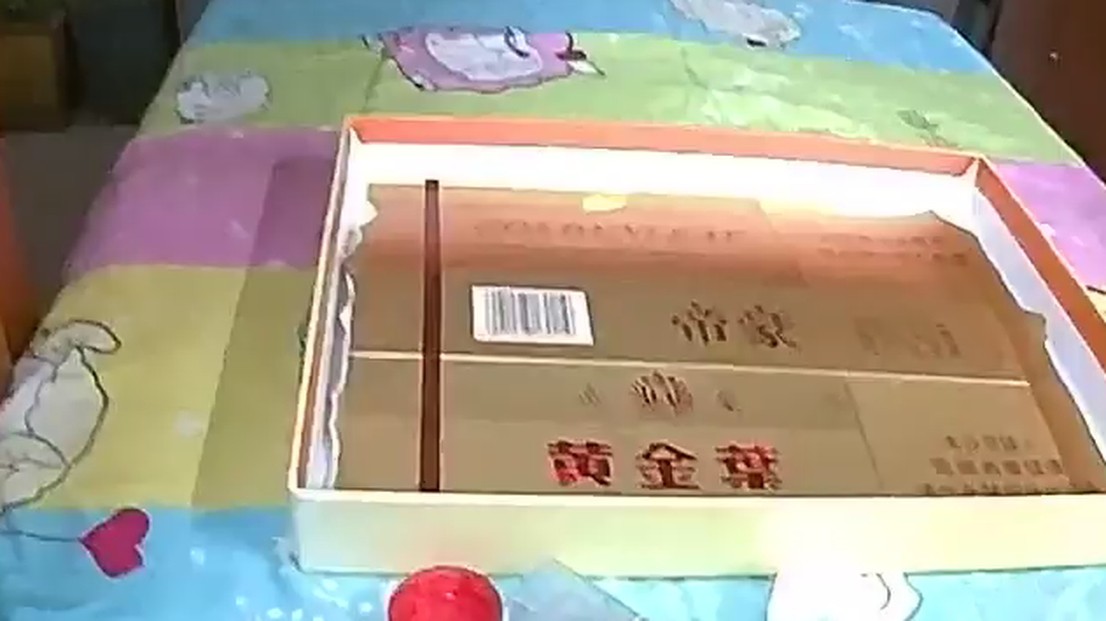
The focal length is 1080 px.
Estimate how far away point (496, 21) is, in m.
0.636
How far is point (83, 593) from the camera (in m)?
0.294
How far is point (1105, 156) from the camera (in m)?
0.906
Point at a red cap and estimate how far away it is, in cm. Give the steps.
Pixel: (440, 613)
Edge pixels: (387, 620), (501, 620)
Apparent span = 501 - 387 = 114 px
Real span ~ 3.0 cm
Distance = focal length * real span / apparent span = 1080 * 3.0 / 114 = 28.4 cm
